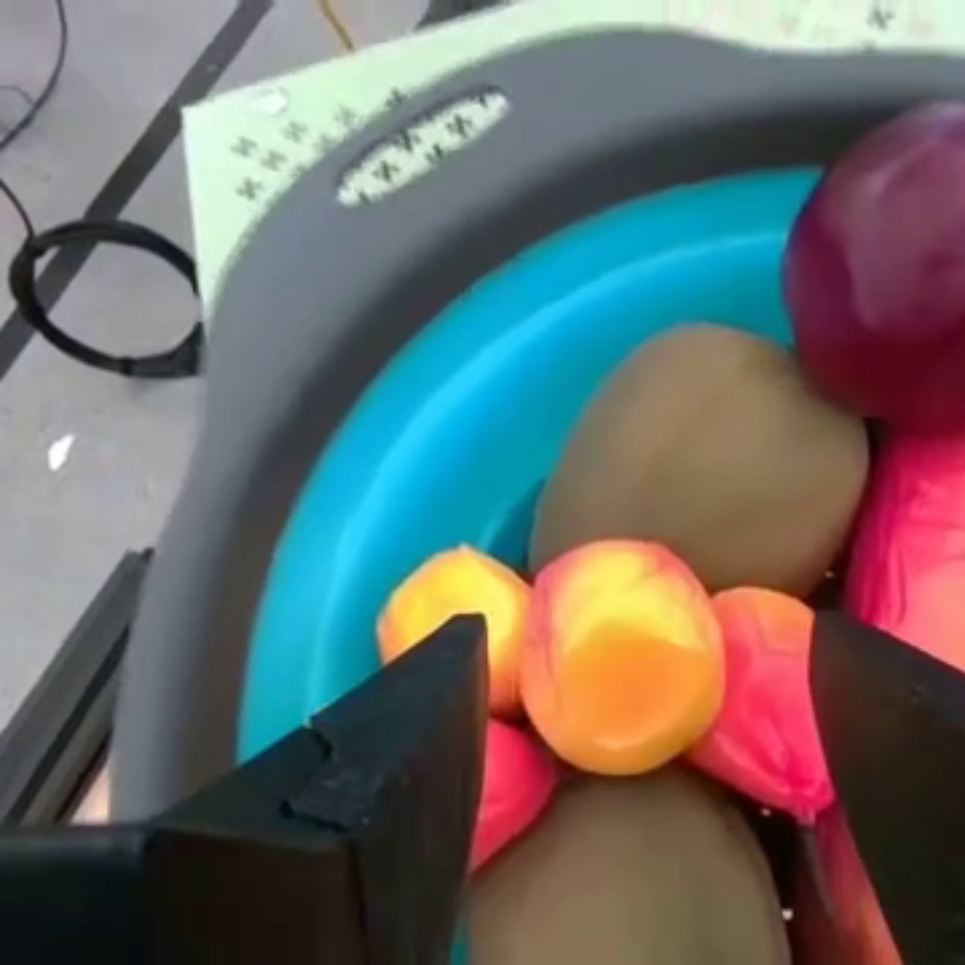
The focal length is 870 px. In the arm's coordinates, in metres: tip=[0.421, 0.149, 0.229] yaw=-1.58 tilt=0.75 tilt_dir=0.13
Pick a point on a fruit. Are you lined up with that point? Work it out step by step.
Fruit: pixel (877, 510)
Spot straight below the gripper: (645, 648)
Offset right in the image ~ 0.038 m
Offset up in the image ~ 0.027 m
Image right, in the arm's axes = (cos(yaw), sin(yaw)) = (cos(-1.58), sin(-1.58)) = (-0.009, -1.000)
Image up, in the arm's axes = (-sin(yaw), cos(yaw)) = (1.000, -0.009)
Move = offset right * image right + offset up * image up = 0.038 * (-0.009, -1.000) + 0.027 * (1.000, -0.009) = (0.027, -0.038) m
New position = tip + move = (0.421, 0.149) + (0.027, -0.038) = (0.448, 0.111) m
Distance to move = sqrt(0.027**2 + (-0.038)**2) = 0.047 m
Lined up (within 0.02 m)? 0.047 >= 0.02, so no
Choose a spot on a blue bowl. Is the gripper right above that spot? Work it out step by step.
Blue bowl: pixel (317, 644)
Spot straight below the gripper: (645, 648)
Offset right in the image ~ -0.054 m
Offset up in the image ~ 0.007 m
Image right, in the arm's axes = (cos(yaw), sin(yaw)) = (cos(-1.58), sin(-1.58)) = (-0.009, -1.000)
Image up, in the arm's axes = (-sin(yaw), cos(yaw)) = (1.000, -0.009)
Move = offset right * image right + offset up * image up = -0.054 * (-0.009, -1.000) + 0.007 * (1.000, -0.009) = (0.007, 0.054) m
New position = tip + move = (0.421, 0.149) + (0.007, 0.054) = (0.428, 0.203) m
Distance to move = sqrt(0.007**2 + 0.054**2) = 0.054 m
Lined up (within 0.02 m)? 0.054 >= 0.02, so no
